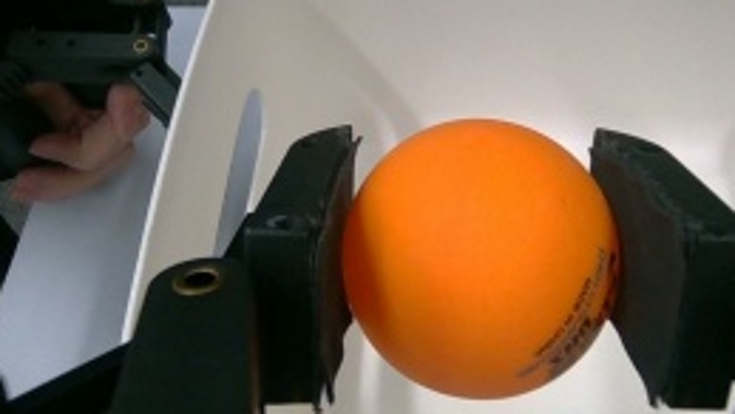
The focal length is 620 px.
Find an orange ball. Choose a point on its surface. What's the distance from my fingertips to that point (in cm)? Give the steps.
Where the fingertips would meet: pixel (459, 166), depth ≈ 11.2 cm
Orange ball: pixel (478, 256), depth ≈ 7.7 cm
Forward = object depth - fingertip depth = 7.7 - 11.2 = -3.5 cm
Right of the fingertips ≈ 0.0 cm
Down from the fingertips ≈ 0.9 cm
Straight-line distance = sqrt(forward^2 + right^2 + down^2) = sqrt((-3.5)^2 + 0.0^2 + 0.9^2) = 3.6 cm
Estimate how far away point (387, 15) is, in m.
0.257
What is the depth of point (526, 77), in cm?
29.3
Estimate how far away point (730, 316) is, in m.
0.071
